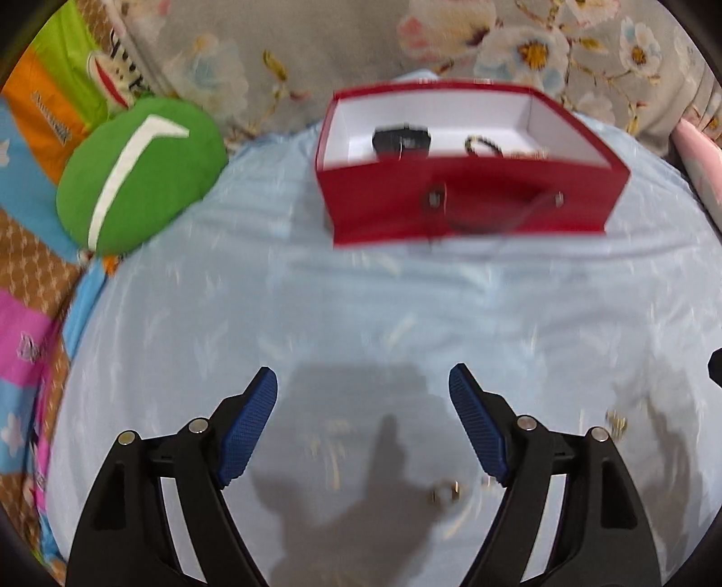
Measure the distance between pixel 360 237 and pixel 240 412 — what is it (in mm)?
215

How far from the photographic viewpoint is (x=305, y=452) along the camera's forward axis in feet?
0.521

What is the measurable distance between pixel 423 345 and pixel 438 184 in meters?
0.128

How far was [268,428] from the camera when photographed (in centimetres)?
17.2

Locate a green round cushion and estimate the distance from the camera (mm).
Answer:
(136, 174), 322 mm

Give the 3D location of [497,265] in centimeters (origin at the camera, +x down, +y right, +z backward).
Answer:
(-2.3, 11.5, -21.2)

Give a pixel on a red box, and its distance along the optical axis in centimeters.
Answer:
(370, 203), 23.2 centimeters

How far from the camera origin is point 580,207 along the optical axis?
211mm

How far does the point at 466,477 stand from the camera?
0.438ft

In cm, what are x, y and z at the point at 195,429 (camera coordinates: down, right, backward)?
(4.2, -5.1, -6.7)

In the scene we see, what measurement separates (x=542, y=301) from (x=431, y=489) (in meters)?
0.166

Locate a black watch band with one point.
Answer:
[400,138]

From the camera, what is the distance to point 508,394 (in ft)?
0.525

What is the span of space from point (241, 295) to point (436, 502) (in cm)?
24.0

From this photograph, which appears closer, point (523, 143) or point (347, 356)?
point (347, 356)

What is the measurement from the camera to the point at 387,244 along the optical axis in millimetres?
263

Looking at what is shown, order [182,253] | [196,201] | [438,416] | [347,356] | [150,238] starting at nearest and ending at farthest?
[438,416]
[347,356]
[182,253]
[150,238]
[196,201]

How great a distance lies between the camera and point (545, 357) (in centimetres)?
16.8

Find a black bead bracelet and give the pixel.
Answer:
(484, 146)

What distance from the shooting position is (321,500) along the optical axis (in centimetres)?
13.8

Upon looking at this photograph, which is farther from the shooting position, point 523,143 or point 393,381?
point 523,143
